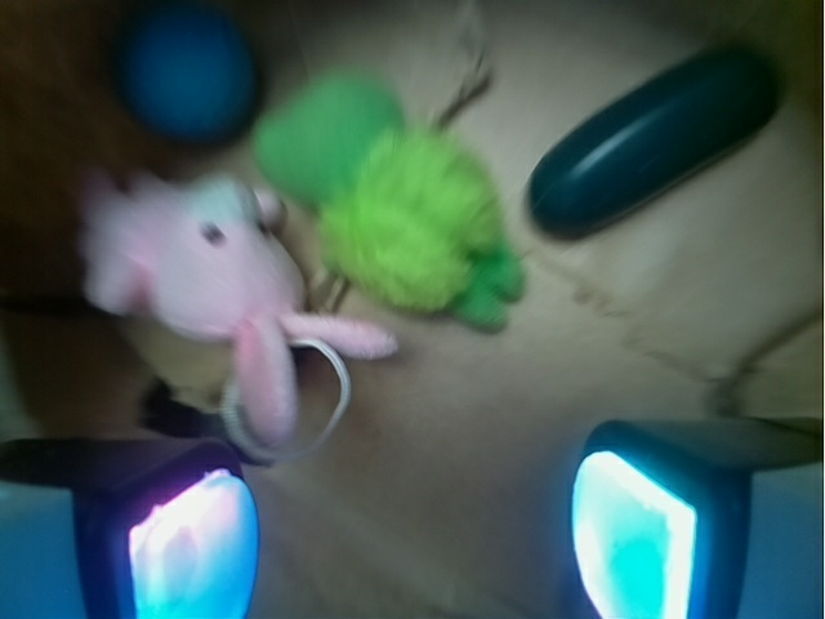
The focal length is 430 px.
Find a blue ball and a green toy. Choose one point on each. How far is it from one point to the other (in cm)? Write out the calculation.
Blue ball: pixel (187, 76), depth: about 11.3 cm
Green toy: pixel (407, 205), depth: about 9.2 cm
Difference in the image plane: about 7.4 cm
Depth difference = 11.3 - 9.2 = 2.1 cm
Straight-line distance = sqrt(difference in the image plane^2 + depth difference^2) = sqrt(7.4^2 + 2.1^2) = 7.7 cm
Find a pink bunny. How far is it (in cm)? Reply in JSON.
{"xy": [178, 254], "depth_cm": 10.0}
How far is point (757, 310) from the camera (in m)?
0.106
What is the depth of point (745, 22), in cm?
10.0
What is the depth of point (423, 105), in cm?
12.3
